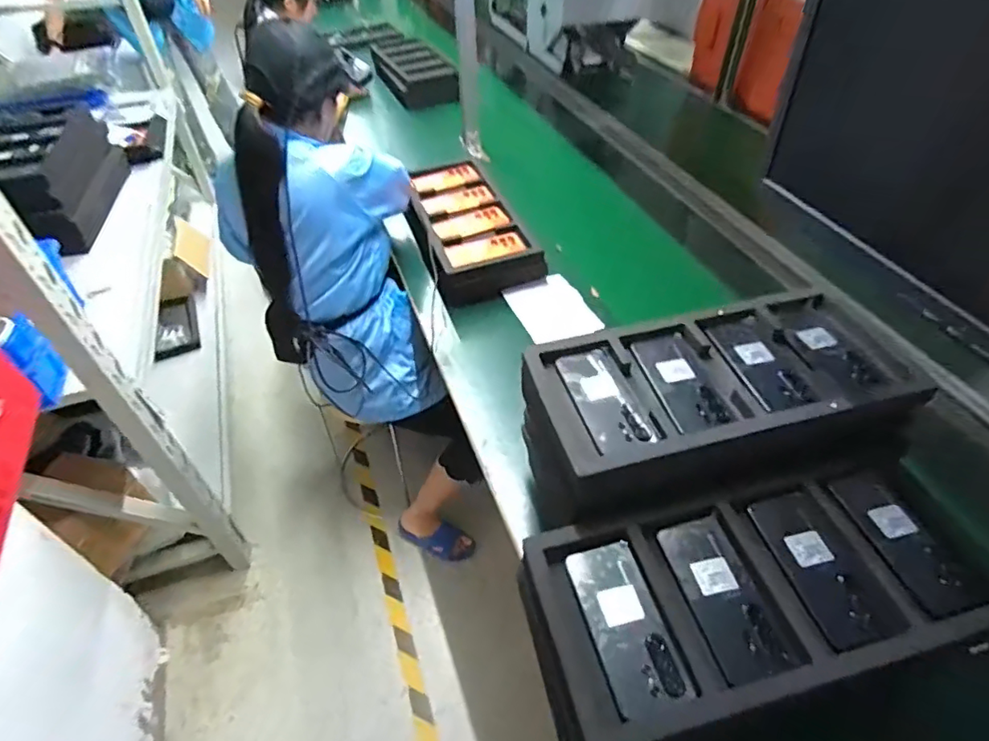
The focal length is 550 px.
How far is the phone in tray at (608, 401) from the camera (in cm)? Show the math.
Edge pixels: (582, 352), (631, 450)
Physical span ~ 14.2 cm
Span in the image = sqrt((631 - 582)**2 + (450 - 352)**2) = 110 px
Depth = focal length * physical span / span in the image = 550 * 14.2 / 110 = 71.0 cm
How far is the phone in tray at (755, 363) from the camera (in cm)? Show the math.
Edge pixels: (730, 319), (799, 406)
Physical span ~ 15.0 cm
Span in the image = sqrt((799 - 730)**2 + (406 - 319)**2) = 111 px
Depth = focal length * physical span / span in the image = 550 * 15.0 / 111 = 74.3 cm
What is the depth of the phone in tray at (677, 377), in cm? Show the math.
Edge pixels: (655, 336), (713, 427)
Physical span ~ 14.3 cm
Span in the image = sqrt((713 - 655)**2 + (427 - 336)**2) = 108 px
Depth = focal length * physical span / span in the image = 550 * 14.3 / 108 = 72.8 cm
